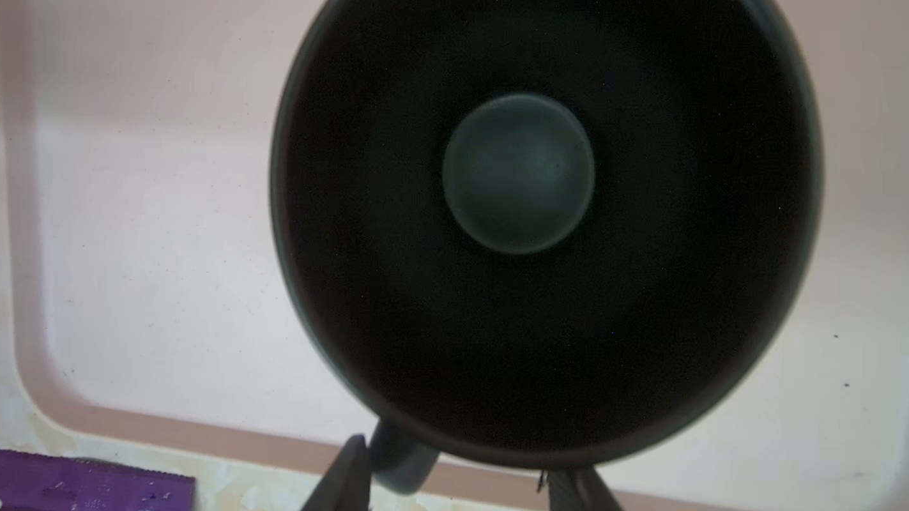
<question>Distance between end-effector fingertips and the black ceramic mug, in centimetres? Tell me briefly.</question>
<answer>roughly 9.7cm</answer>
